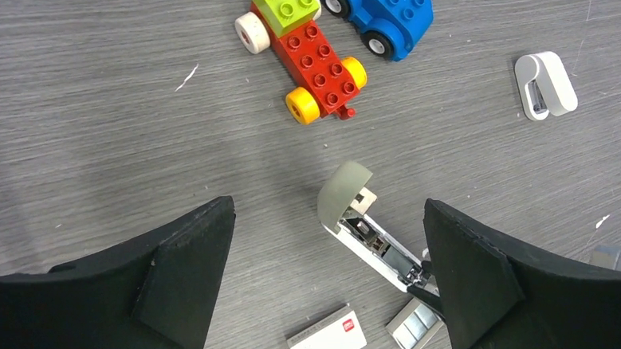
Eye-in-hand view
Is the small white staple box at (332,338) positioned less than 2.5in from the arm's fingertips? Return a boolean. false
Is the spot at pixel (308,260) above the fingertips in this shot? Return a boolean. false
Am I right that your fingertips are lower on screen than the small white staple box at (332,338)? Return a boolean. false
